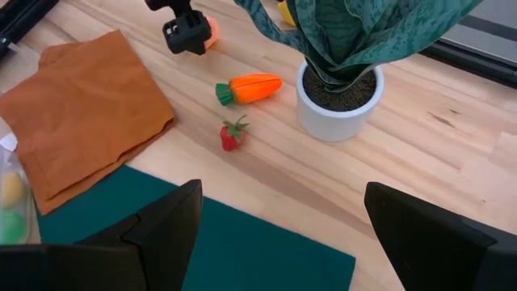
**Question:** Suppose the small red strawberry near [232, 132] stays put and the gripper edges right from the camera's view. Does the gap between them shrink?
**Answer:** no

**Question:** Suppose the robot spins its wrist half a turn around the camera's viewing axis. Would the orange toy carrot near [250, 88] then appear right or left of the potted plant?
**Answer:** right

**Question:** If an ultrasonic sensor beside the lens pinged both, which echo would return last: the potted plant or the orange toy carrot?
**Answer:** the orange toy carrot

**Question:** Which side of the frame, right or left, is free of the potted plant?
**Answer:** left

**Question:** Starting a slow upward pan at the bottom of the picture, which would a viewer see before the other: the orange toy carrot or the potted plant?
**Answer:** the orange toy carrot

